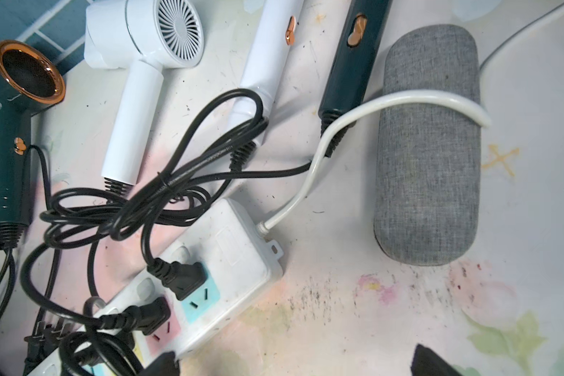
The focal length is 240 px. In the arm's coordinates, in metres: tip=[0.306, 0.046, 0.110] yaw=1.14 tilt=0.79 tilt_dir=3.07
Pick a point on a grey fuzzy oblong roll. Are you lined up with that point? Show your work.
Grey fuzzy oblong roll: pixel (427, 147)
Spot straight below the gripper: (332, 325)
Error right in the picture: about 0.070 m
Error up in the picture: about 0.106 m
Picture right, in the arm's axes = (cos(yaw), sin(yaw)) = (cos(1.14), sin(1.14)) = (0.418, 0.909)
Picture up, in the arm's axes = (-sin(yaw), cos(yaw)) = (-0.909, 0.418)
Move = error right * picture right + error up * picture up = 0.070 * (0.418, 0.909) + 0.106 * (-0.909, 0.418) = (-0.067, 0.108) m
New position = tip + move = (0.306, 0.046) + (-0.067, 0.108) = (0.239, 0.154) m
Length of the move = sqrt((-0.067)^2 + 0.108^2) = 0.127 m
Lined up (within 0.02 m)? 0.127 >= 0.02, so no
